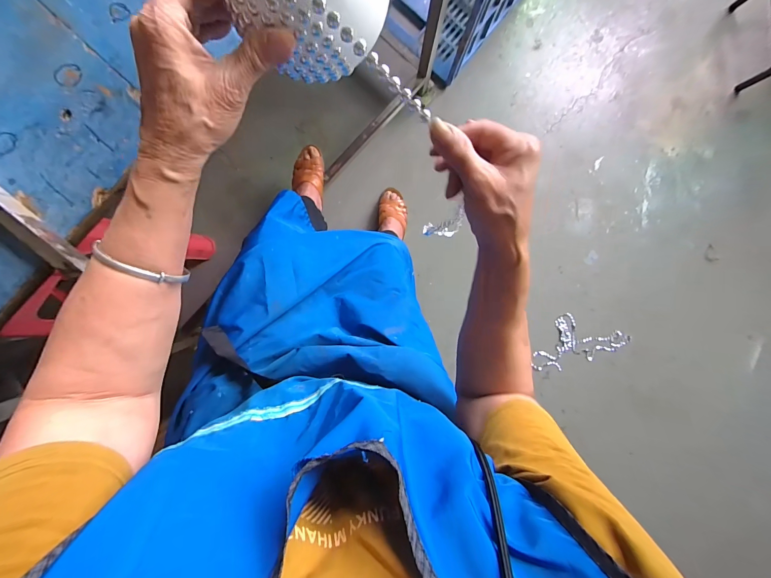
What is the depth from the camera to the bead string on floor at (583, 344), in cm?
106.3
